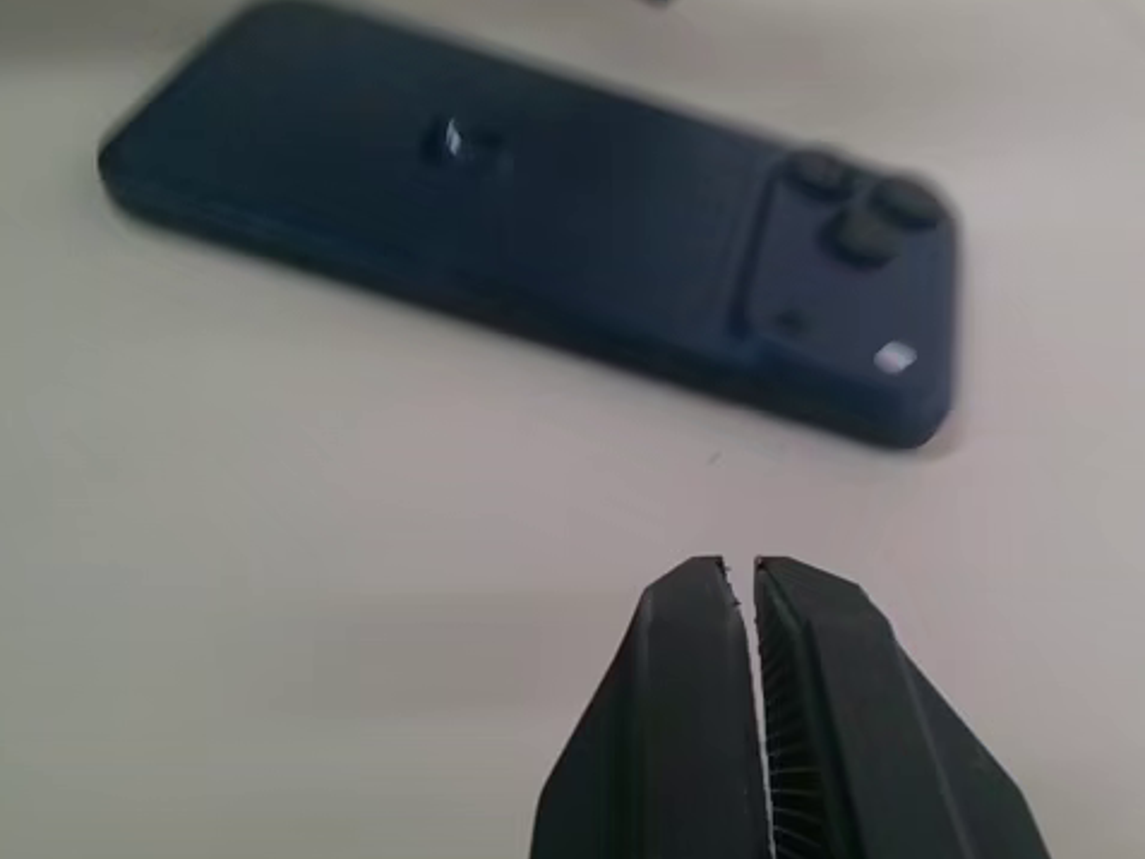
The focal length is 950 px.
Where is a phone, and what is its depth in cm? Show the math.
Location: (430, 171)
Edges: (160, 88), (951, 326)
Size in the image = √((951 - 160)² + (326 - 88)²) = 826 px
True size ≈ 15.9 cm
Depth = focal length × true size / size in the image = 950 × 15.9 / 826 = 18.3 cm
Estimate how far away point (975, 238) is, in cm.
21.8
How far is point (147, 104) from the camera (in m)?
0.178
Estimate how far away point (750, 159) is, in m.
0.205
